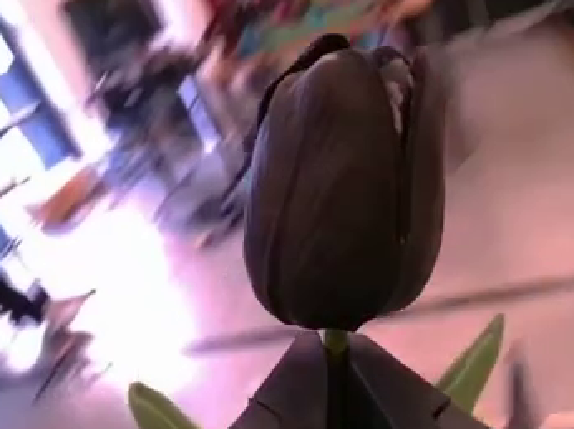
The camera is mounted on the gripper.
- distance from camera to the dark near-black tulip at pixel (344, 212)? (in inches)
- 3.4in.
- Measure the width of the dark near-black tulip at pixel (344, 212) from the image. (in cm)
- 3.3cm.
